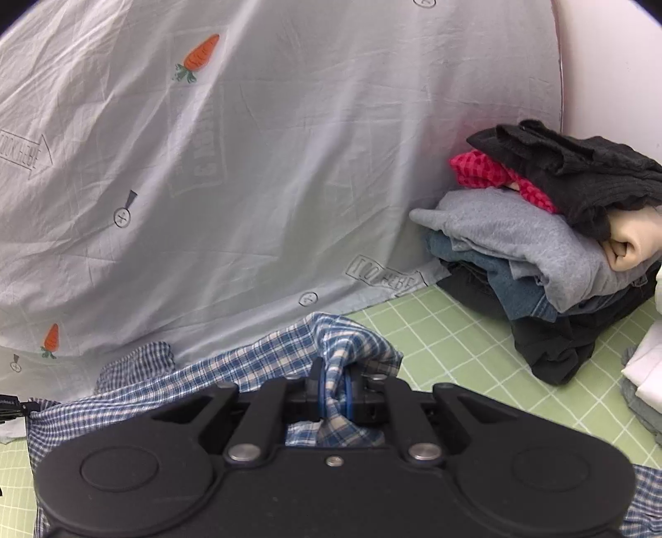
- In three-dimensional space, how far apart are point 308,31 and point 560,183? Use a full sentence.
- Point 560,183 lies at a distance from point 308,31 of about 313 millimetres.
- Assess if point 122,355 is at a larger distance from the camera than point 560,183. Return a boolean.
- True
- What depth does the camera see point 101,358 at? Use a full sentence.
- Relative to the camera, point 101,358 sits at a depth of 392 millimetres.
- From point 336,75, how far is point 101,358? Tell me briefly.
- Between point 336,75 and point 101,358, the distance is 543 millimetres.
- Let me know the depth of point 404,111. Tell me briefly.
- The camera's distance to point 404,111 comes out to 325 millimetres.
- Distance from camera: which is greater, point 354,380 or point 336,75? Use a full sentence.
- Of point 354,380 and point 336,75, the more distant from the viewpoint is point 336,75.
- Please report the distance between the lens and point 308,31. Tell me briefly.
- The depth at point 308,31 is 266 millimetres.
